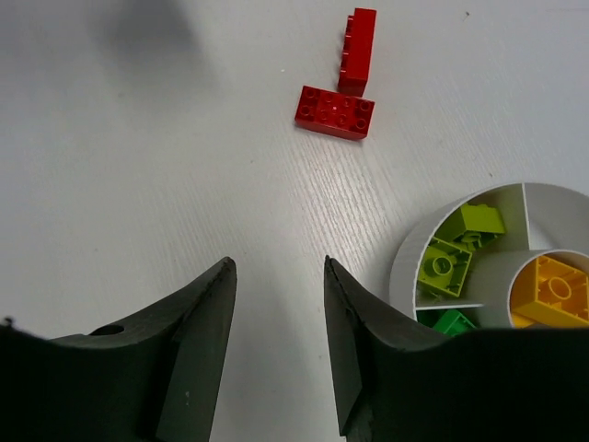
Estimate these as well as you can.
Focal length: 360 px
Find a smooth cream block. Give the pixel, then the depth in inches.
No smooth cream block in view, so I can't say.
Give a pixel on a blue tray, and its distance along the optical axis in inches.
This photo doesn't show any blue tray.
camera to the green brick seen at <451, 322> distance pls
8.5 in.
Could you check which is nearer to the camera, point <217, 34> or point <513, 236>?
Pretty sure it's point <513, 236>.
